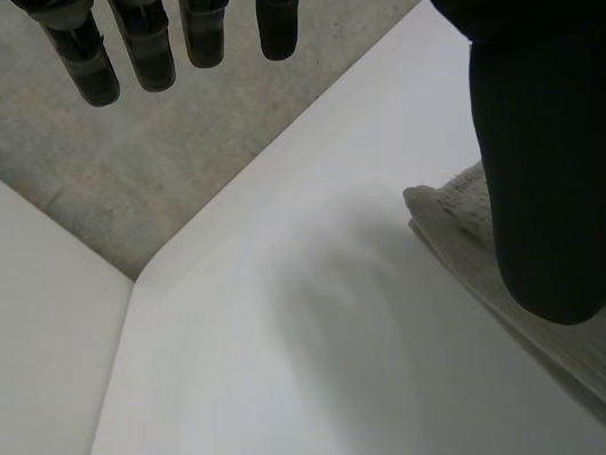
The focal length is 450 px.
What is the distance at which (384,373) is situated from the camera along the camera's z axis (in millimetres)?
175

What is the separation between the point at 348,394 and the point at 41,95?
1.616 feet

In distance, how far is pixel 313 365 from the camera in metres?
0.208

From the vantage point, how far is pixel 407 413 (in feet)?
0.513

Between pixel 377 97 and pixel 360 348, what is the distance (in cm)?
27.6

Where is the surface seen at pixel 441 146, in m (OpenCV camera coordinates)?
(0.082, -0.048, 0.267)

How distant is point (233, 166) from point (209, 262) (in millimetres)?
193

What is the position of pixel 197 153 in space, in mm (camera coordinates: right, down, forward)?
(-132, -92, 556)

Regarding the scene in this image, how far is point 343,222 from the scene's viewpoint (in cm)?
28.5

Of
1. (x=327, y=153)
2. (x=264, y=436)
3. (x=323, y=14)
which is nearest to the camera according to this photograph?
(x=264, y=436)

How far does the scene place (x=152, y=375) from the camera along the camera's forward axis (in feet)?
1.083

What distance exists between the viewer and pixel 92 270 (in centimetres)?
51.7

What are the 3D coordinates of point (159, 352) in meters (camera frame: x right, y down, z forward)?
(-0.113, 0.098, 0.350)

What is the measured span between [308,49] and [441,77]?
0.808 ft

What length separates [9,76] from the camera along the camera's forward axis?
481 mm

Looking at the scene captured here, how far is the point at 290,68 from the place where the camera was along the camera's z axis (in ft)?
1.780

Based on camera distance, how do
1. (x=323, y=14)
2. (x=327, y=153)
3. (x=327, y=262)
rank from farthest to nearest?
1. (x=323, y=14)
2. (x=327, y=153)
3. (x=327, y=262)

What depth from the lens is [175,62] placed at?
51.3 cm

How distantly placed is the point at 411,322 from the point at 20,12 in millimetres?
515

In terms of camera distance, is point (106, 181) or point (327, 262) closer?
point (327, 262)

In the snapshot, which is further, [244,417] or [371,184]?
[371,184]

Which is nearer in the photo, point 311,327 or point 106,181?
point 311,327

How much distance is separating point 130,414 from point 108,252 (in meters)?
0.310
